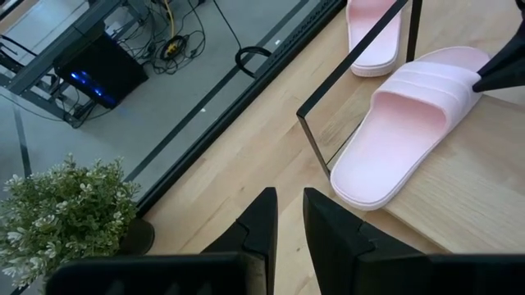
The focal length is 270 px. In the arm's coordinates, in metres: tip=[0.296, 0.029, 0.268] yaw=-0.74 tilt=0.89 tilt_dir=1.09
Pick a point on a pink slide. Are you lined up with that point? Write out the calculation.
Pink slide: pixel (425, 98)
Where the gripper would land if lowered straight down: (339, 264)
Gap right in the picture ~ 0.122 m
Gap up in the picture ~ 0.155 m
Picture right, in the arm's axes = (cos(yaw), sin(yaw)) = (cos(-0.74), sin(-0.74)) = (0.738, -0.674)
Picture up, in the arm's axes = (-sin(yaw), cos(yaw)) = (0.674, 0.738)
Move = gap right * picture right + gap up * picture up = 0.122 * (0.738, -0.674) + 0.155 * (0.674, 0.738) = (0.195, 0.032) m
Goal = tip + move = (0.296, 0.029) + (0.195, 0.032) = (0.491, 0.061) m
Distance to move = sqrt(0.195**2 + 0.032**2) = 0.198 m
Lined up (within 0.02 m)? 0.198 >= 0.02, so no
